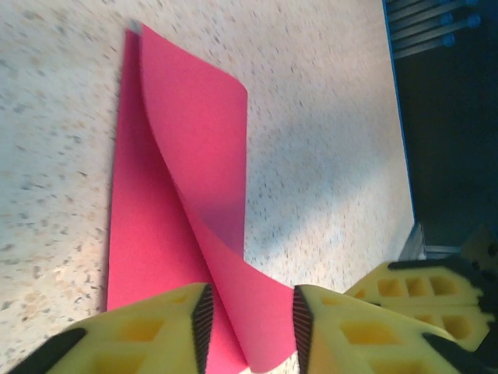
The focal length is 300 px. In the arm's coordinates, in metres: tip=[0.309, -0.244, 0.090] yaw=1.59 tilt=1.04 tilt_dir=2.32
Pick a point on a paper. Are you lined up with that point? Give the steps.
Paper: pixel (179, 182)
Going straight down, the gripper lands at: (121, 273)
Error right in the image ≈ 0.031 m
Error up in the image ≈ 0.047 m
Image right, in the arm's axes = (cos(yaw), sin(yaw)) = (cos(1.59), sin(1.59)) = (-0.019, 1.000)
Image up, in the arm's axes = (-sin(yaw), cos(yaw)) = (-1.000, -0.019)
Move = error right * image right + error up * image up = 0.031 * (-0.019, 1.000) + 0.047 * (-1.000, -0.019) = (-0.048, 0.030) m
Target = tip + move = (0.309, -0.244) + (-0.048, 0.030) = (0.261, -0.214) m
Distance to move = sqrt((-0.048)^2 + 0.030^2) = 0.057 m
Lined up (within 0.02 m)? 0.057 >= 0.02, so no
